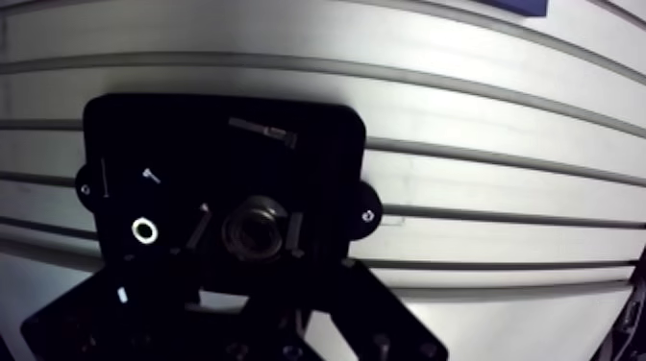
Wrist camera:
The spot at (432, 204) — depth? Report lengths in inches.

10.8 inches or so.

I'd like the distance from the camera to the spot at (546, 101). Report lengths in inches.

The spot at (546, 101) sits about 9.7 inches away.

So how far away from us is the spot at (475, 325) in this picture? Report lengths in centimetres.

Looks like 32.1 centimetres.

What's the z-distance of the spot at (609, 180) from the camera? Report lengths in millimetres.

The camera is 274 millimetres from the spot at (609, 180).

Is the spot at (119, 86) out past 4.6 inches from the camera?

yes

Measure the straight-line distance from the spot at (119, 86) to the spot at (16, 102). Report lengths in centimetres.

That's roughly 11.2 centimetres.

